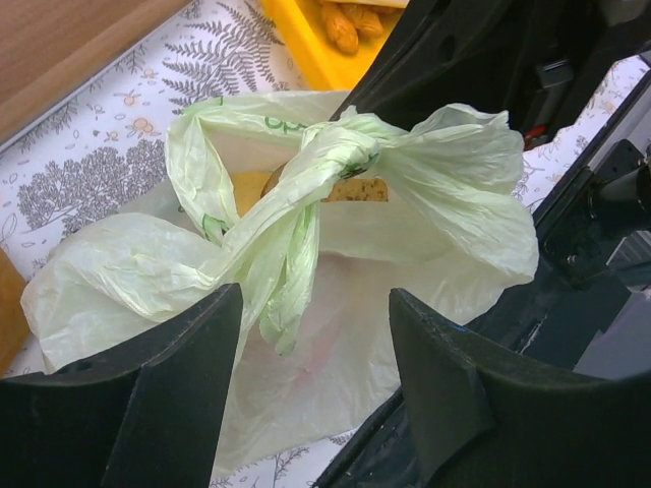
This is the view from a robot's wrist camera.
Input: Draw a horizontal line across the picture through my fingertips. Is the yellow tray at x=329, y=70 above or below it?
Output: Above.
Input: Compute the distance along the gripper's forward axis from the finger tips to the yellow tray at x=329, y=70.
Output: Approx. 25 cm.
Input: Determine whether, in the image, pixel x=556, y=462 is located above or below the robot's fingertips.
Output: Below.
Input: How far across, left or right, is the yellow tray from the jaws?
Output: 1 cm right.
